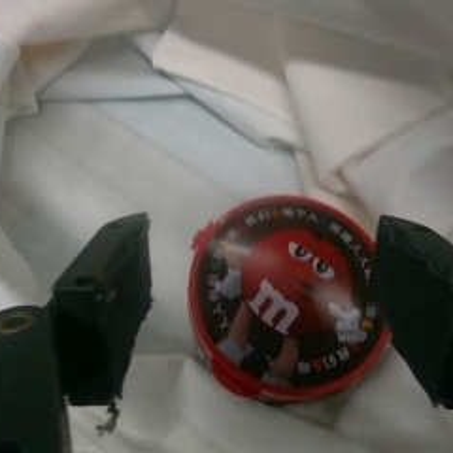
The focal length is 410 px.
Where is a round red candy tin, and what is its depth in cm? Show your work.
Location: (291, 331)
Edges: (267, 199), (302, 398)
Apparent span = √((302 - 267)² + (398 - 199)²) = 202 px
True span ≈ 6.2 cm
Distance from the camera = focal length · true span / apparent span = 410 · 6.2 / 202 = 12.6 cm
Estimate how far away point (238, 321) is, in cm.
12.1
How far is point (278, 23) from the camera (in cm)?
20.4
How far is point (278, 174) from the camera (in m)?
0.225
